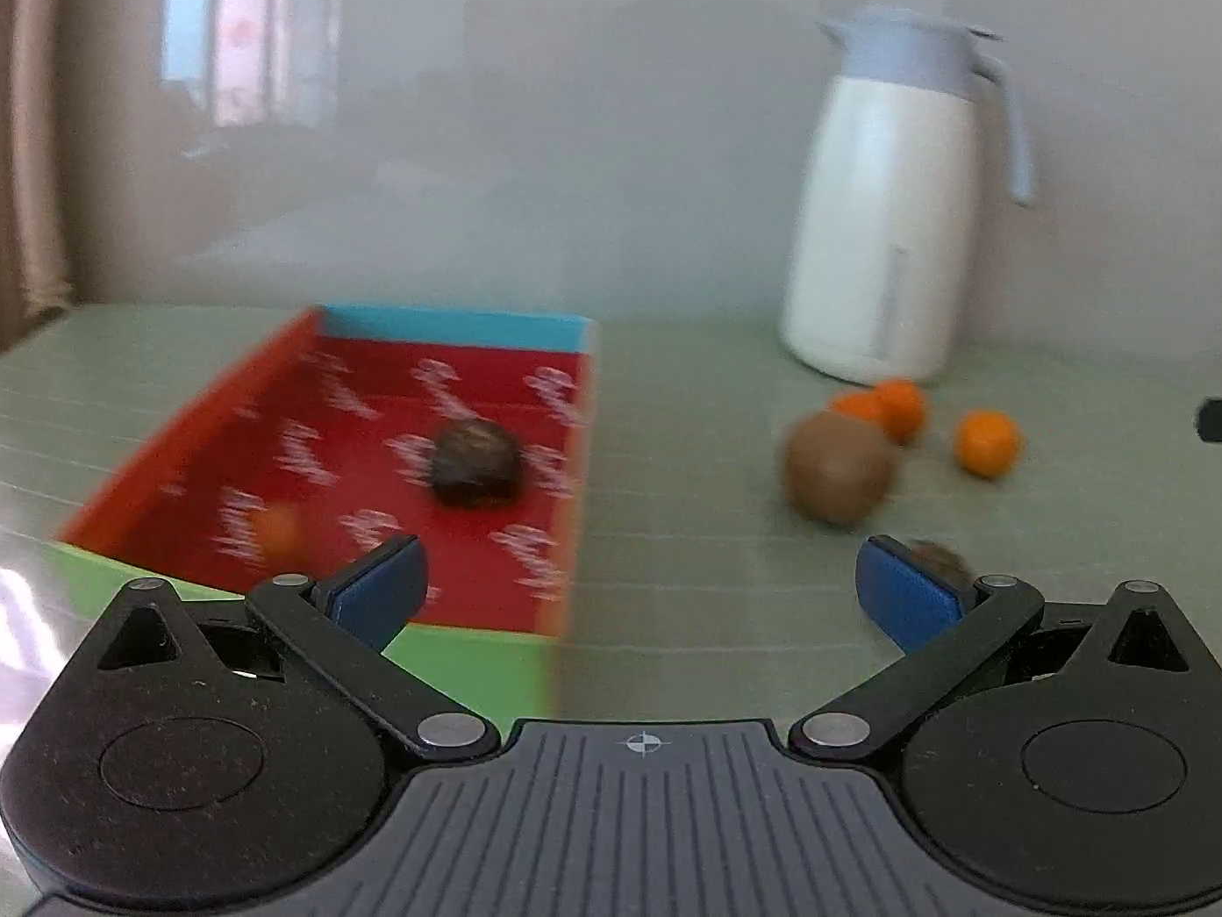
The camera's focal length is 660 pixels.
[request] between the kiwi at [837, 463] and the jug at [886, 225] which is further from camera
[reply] jug
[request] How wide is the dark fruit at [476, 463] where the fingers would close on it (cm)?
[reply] 4.2
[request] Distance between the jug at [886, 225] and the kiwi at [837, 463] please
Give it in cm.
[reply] 20.0
